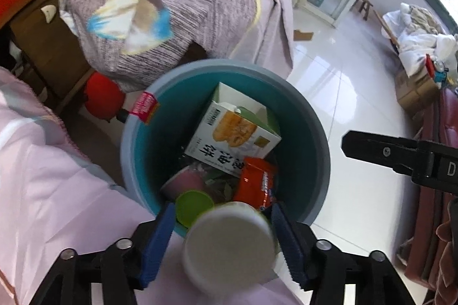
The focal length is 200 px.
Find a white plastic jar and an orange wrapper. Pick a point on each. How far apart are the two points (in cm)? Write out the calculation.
White plastic jar: pixel (230, 248), depth ≈ 9.8 cm
Orange wrapper: pixel (257, 182), depth ≈ 24.7 cm
Gap across the image ≈ 4.3 cm
Depth gap = 24.7 - 9.8 = 14.9 cm
Total distance = sqrt(gap across the image^2 + depth gap^2) = sqrt(4.3^2 + 14.9^2) = 15.5 cm
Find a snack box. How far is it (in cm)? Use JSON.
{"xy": [231, 136], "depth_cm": 24.7}
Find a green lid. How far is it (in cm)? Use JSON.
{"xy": [194, 207], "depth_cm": 26.1}
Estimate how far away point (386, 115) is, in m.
0.929
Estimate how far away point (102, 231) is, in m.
0.100
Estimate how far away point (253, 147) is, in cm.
25.3
